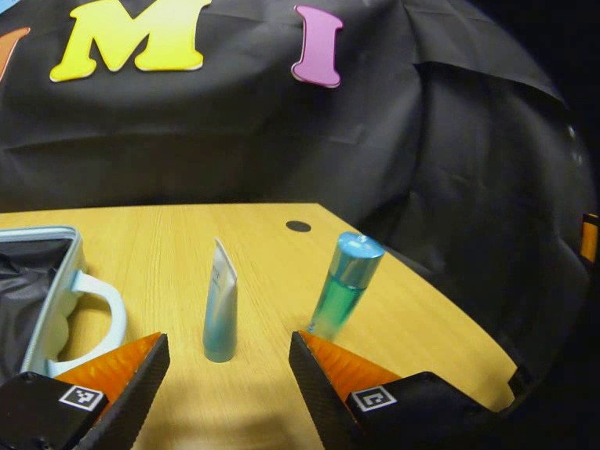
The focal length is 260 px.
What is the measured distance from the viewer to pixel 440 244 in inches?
25.94

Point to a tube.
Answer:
[220,304]

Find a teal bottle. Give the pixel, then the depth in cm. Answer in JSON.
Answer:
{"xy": [345, 286], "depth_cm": 18.4}

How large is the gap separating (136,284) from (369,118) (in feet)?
2.259

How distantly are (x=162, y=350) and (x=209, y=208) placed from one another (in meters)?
0.431

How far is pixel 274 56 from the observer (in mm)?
445

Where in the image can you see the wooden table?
(253, 433)

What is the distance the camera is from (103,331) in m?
0.173

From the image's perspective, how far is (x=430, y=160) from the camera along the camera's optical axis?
0.654 m

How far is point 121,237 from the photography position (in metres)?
0.332

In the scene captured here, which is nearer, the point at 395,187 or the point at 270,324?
the point at 270,324

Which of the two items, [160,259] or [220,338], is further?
[160,259]

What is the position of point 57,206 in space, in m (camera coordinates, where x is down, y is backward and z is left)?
(-0.056, -0.361, 0.537)

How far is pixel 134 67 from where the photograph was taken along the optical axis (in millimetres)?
323

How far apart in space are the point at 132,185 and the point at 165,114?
0.192 m

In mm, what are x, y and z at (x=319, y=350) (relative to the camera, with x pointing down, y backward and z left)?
(76, -121, -15)

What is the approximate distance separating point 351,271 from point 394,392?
0.362 feet

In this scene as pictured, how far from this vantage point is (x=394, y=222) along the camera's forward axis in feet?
2.620

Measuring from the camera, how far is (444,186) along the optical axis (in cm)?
61.9

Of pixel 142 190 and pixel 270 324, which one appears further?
pixel 142 190
